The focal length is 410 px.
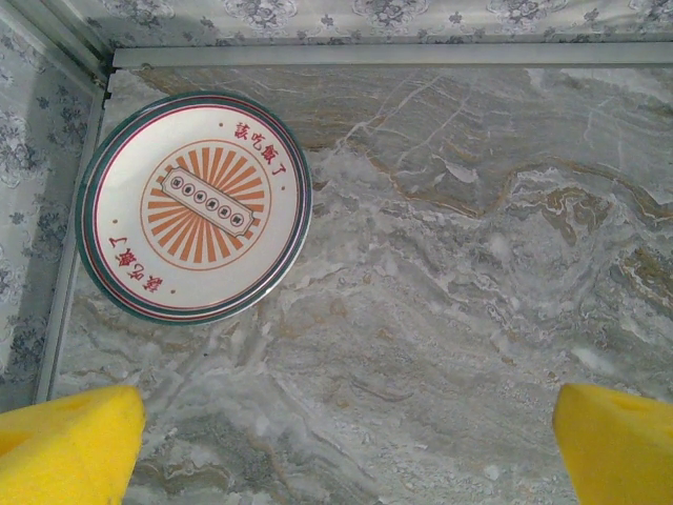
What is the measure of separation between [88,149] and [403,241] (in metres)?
0.36

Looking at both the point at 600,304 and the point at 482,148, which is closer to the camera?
the point at 600,304

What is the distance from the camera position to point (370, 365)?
326 mm

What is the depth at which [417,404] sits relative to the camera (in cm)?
31.7

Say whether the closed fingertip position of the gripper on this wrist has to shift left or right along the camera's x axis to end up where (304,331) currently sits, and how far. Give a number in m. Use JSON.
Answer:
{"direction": "left", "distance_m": 0.032}

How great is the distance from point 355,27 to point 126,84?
23.0 centimetres

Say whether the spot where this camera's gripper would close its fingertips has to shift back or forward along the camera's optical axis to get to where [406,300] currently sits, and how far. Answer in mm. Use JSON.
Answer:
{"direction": "forward", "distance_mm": 241}

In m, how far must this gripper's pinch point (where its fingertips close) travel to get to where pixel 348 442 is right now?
0.25

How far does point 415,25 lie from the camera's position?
37.9 centimetres

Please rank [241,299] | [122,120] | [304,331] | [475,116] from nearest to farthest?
[241,299], [304,331], [475,116], [122,120]

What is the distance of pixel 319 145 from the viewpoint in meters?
0.37

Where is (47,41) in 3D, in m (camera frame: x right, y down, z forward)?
(-0.278, -0.200, 0.386)

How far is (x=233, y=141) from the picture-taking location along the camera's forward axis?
34.8 centimetres

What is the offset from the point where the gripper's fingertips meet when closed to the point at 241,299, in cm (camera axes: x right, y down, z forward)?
(-7.7, 0.0, 22.0)

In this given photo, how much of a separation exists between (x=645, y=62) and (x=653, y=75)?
17mm

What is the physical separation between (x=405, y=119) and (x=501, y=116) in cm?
8.3

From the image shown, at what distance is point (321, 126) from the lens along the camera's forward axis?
14.69 inches

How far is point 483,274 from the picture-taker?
0.33 m

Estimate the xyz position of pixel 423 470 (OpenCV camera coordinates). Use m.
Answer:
(0.061, 0.163, 0.307)

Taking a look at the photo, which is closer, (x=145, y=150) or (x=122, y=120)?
(x=145, y=150)

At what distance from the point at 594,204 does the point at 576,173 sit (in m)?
0.03

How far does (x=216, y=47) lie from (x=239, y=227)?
0.21 meters

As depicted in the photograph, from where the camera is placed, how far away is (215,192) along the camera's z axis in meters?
0.34

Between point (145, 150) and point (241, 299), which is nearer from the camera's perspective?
point (241, 299)

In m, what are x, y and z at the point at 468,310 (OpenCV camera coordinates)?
(0.101, 0.046, 0.328)

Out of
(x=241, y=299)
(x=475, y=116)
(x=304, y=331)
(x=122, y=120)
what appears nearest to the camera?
(x=241, y=299)

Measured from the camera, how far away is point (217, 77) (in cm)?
39.4
